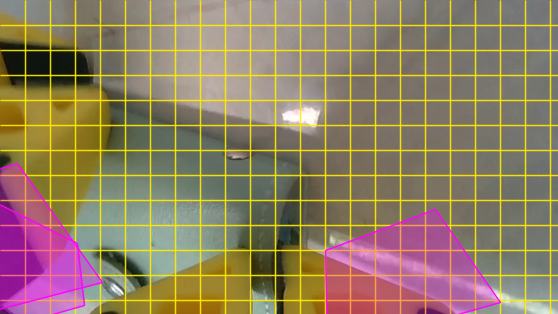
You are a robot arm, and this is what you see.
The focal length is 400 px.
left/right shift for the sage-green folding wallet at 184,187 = Left 19 mm
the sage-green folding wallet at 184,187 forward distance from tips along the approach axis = 9 mm
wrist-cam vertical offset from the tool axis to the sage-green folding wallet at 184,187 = Up 16 mm
